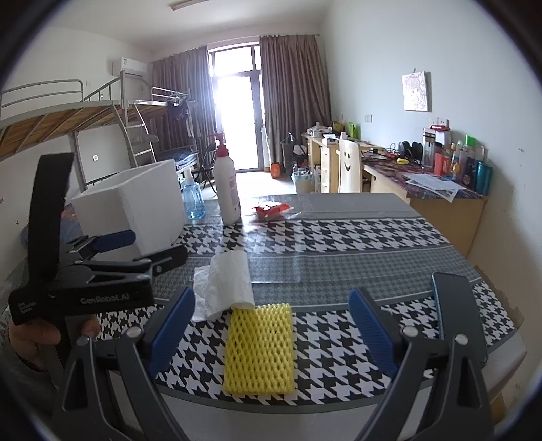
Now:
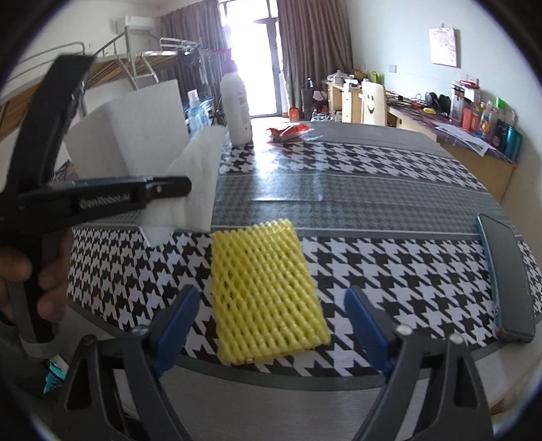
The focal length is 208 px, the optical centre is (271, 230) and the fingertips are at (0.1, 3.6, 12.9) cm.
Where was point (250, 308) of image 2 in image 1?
[248, 362]
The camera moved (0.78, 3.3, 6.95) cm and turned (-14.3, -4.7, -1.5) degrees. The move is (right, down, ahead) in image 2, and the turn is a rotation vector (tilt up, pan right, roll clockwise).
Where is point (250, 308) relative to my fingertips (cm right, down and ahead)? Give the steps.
Same point in image 1: (248, 362)
Lens distortion: too large to triangulate
Depth ≈ 12.6 cm
Right of the camera ≈ -1.4 cm
Down from the camera ≈ 4.9 cm
Offset = (right, down, depth) - fingertips = (-1.4, 4.9, 12.6) - (0.1, 3.6, 12.9) = (-1.5, 1.3, -0.3) cm
Between the fingers? maybe
